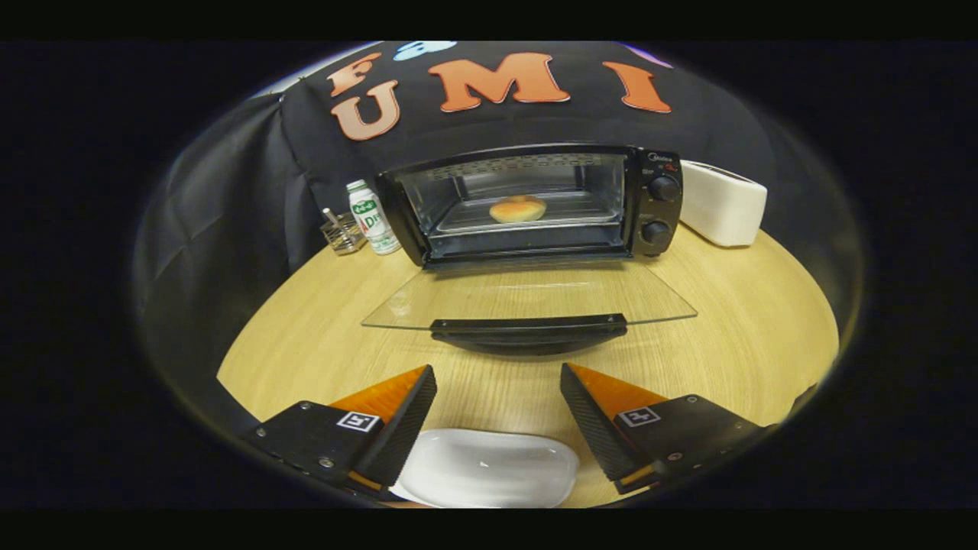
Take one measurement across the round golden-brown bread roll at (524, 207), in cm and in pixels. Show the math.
Actual size: about 7.6 cm
Edges: (489, 211), (546, 206)
Apparent size = sqrt((546 - 489)^2 + (211 - 206)^2) = 57 px
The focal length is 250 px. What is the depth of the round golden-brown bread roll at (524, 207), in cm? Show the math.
Distance from the camera = focal length * actual size / apparent size = 250 * 7.6 / 57 = 33.3 cm
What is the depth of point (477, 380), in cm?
21.4
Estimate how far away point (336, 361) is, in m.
0.26
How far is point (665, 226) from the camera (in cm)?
23.2
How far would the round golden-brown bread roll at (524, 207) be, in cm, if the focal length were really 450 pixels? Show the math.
Distance from the camera = focal length * actual size / apparent size = 450 * 7.6 / 57 = 60.0 cm
